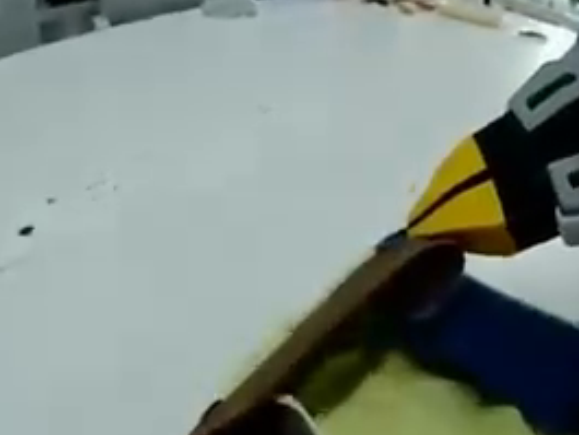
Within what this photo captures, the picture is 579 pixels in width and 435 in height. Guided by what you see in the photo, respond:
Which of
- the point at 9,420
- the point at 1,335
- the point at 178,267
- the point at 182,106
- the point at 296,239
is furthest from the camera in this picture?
the point at 182,106

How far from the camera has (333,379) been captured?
0.159 m

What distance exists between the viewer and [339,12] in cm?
95.5

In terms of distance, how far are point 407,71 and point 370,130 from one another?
0.222m

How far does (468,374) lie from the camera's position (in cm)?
15.8

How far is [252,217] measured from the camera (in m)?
0.255

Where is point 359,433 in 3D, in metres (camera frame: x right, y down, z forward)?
(0.026, 0.070, 0.142)

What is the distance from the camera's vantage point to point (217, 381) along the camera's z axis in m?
0.163

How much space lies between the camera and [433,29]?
86.3cm

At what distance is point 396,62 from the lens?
1.905 feet

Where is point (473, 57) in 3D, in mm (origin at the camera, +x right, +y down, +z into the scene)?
(304, -251, 670)

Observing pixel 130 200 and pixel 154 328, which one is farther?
pixel 130 200

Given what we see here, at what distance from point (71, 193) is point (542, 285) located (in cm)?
28.6

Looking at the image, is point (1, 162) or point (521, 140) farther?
point (1, 162)

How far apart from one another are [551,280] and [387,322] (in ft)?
0.389

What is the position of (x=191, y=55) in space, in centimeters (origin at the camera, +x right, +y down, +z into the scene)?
(-11.8, -21.2, 56.9)

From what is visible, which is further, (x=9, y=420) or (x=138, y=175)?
(x=138, y=175)

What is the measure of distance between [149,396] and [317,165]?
0.200 m

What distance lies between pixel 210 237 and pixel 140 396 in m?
0.102

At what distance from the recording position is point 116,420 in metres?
0.143

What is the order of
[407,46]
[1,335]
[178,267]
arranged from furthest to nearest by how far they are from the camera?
[407,46] > [178,267] > [1,335]

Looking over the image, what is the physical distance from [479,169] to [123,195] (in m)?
0.201

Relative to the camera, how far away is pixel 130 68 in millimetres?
523
